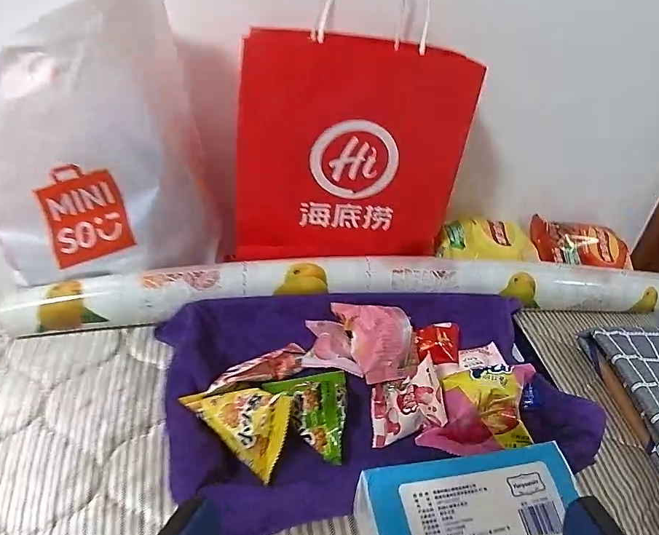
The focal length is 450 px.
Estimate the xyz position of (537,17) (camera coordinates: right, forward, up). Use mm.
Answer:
(233, 451, 329)

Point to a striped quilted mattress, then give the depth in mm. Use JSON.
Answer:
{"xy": [58, 453], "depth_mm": 305}

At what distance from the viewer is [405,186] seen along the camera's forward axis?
45.5 cm

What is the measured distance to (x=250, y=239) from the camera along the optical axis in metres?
0.474

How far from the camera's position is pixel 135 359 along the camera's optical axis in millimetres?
398

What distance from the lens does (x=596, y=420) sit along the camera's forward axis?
0.325 meters

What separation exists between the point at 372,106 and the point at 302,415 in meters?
0.280

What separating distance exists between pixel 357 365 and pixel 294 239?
167mm

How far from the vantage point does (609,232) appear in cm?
61.7

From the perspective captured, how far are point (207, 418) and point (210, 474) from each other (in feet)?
0.152

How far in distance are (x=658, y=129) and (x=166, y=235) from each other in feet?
2.326

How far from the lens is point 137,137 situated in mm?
354

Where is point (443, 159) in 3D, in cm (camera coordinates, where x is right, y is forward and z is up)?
(11.3, 44.3, 11.5)

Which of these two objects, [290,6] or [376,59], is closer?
[376,59]

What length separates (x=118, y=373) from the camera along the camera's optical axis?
15.05 inches

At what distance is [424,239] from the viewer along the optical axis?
1.637 ft

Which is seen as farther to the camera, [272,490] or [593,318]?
[593,318]

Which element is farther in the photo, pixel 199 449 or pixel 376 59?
pixel 376 59
